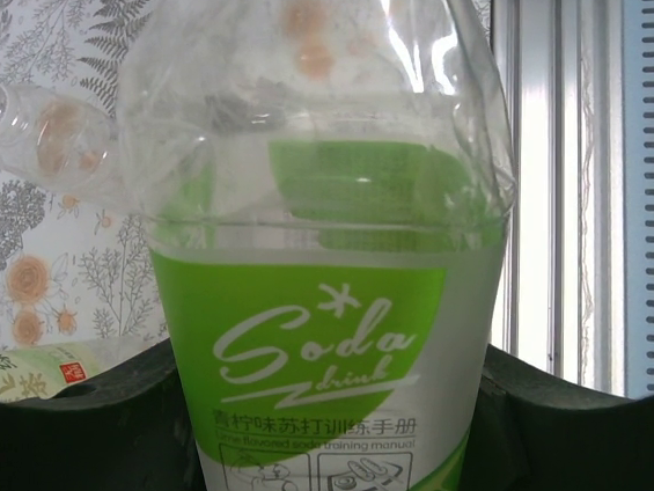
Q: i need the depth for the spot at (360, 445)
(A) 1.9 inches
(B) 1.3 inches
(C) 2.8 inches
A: (C)
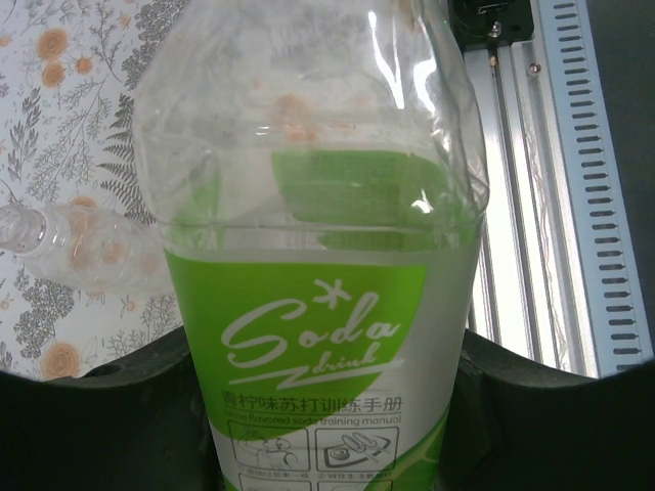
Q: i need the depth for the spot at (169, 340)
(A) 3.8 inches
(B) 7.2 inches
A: (A)
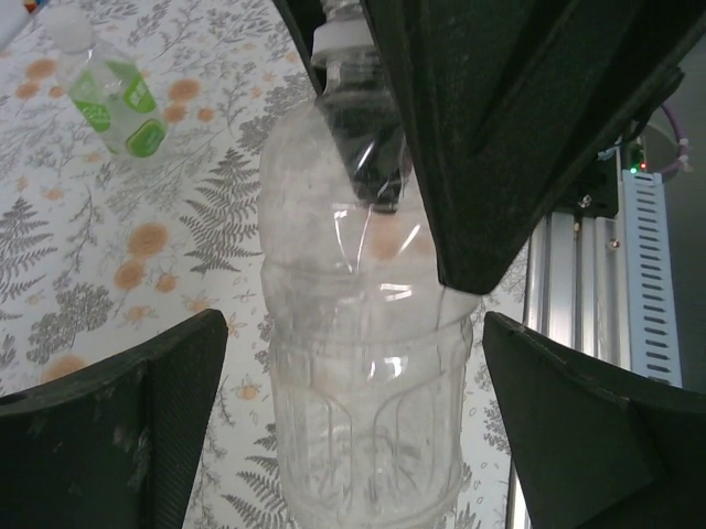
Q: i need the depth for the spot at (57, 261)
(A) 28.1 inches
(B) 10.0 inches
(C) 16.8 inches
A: (C)
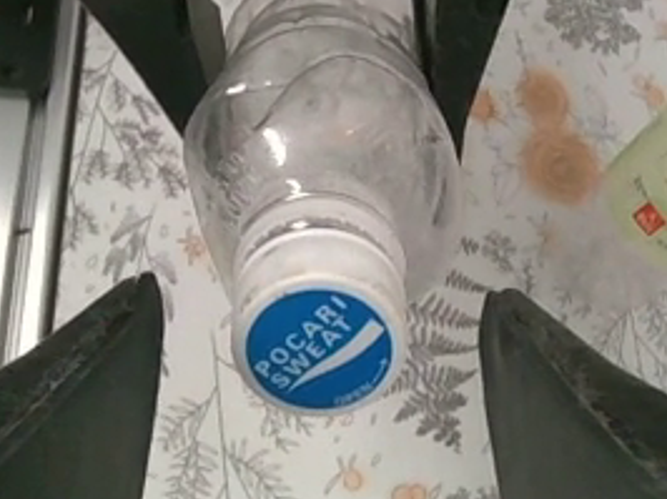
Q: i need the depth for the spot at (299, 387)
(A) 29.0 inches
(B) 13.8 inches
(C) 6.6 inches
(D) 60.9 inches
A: (C)
